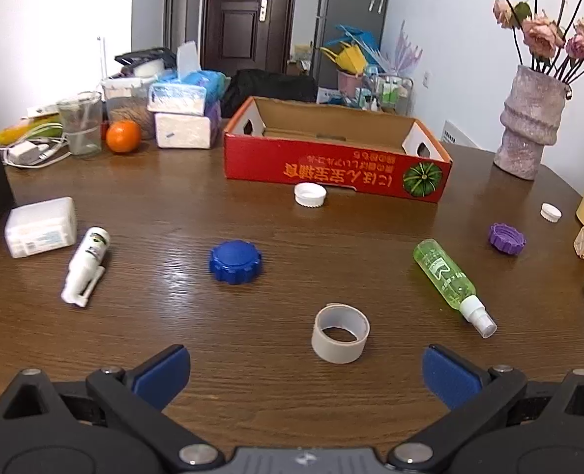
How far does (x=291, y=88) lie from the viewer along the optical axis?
1783 mm

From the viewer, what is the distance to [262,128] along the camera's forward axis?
26.98 inches

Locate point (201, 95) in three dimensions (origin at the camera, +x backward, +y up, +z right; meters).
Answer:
(-0.559, 0.232, -0.148)

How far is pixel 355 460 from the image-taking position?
0.055 meters

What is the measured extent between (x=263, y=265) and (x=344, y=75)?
270.5cm

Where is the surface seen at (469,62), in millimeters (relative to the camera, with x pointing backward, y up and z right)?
(-1371, 791, 779)

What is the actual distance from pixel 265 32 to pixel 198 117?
438.4cm

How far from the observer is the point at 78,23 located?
7.052 feet

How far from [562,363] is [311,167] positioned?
40.3cm

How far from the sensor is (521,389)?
76 millimetres

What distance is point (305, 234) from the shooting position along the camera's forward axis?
0.430m

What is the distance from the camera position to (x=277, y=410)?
0.803 ft

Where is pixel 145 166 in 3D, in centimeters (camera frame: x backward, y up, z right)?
(-55.3, 11.5, -23.6)

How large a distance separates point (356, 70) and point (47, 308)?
8.753 feet

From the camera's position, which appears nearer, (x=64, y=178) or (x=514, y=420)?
(x=514, y=420)

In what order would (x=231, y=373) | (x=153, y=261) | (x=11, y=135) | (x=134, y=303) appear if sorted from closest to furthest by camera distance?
(x=231, y=373), (x=134, y=303), (x=153, y=261), (x=11, y=135)

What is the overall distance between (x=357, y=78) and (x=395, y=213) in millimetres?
2331

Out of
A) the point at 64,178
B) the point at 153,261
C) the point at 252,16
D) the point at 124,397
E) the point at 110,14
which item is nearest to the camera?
the point at 124,397

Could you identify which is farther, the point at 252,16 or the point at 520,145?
the point at 252,16

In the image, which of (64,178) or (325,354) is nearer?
(325,354)

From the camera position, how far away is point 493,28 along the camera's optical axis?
1144mm

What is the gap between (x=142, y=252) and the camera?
0.379 m

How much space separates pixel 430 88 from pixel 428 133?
4.796 feet
